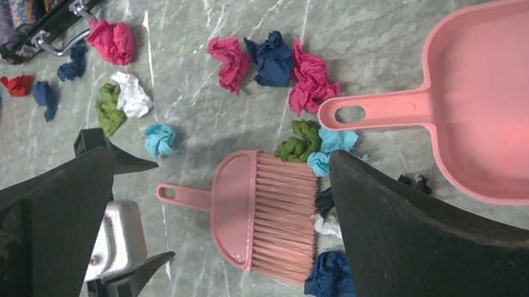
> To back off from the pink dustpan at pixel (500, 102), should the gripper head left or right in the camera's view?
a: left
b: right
a
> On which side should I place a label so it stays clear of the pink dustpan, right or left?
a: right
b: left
b
